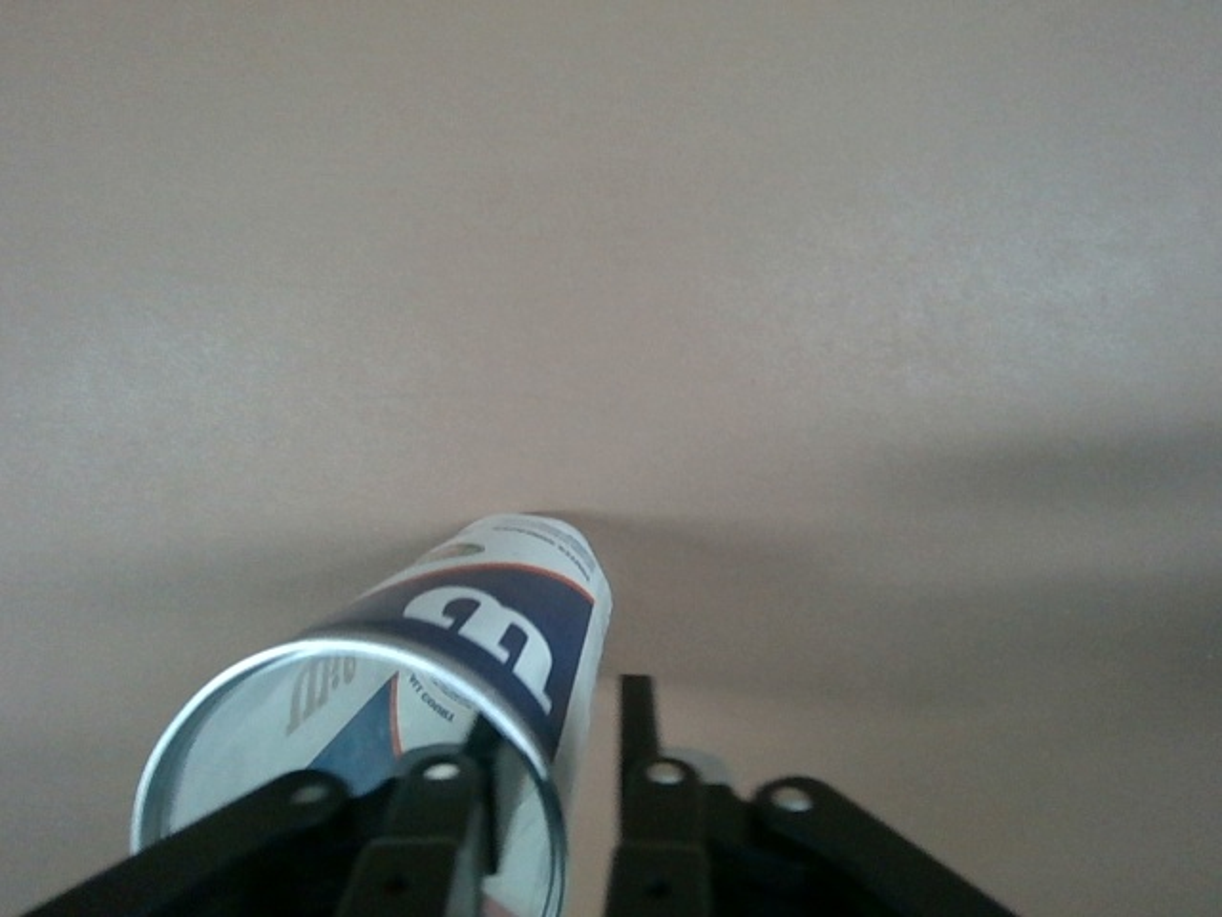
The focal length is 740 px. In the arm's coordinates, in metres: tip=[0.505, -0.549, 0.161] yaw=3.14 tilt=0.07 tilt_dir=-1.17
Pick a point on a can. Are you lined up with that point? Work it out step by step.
Can: pixel (489, 629)
Spot straight below the gripper: (570, 746)
Gap right in the image ~ -0.014 m
Gap up in the image ~ 0.030 m
Image right, in the arm's axes = (cos(yaw), sin(yaw)) = (cos(3.14), sin(3.14)) = (-1.000, 0.002)
Image up, in the arm's axes = (-sin(yaw), cos(yaw)) = (-0.002, -1.000)
Move = gap right * image right + gap up * image up = -0.014 * (-1.000, 0.002) + 0.030 * (-0.002, -1.000) = (0.014, -0.030) m
Target = tip + move = (0.505, -0.549) + (0.014, -0.030) = (0.519, -0.579) m
Distance to move = sqrt(0.014**2 + (-0.030)**2) = 0.033 m
Lined up (within 0.02 m)? 0.033 >= 0.02, so no
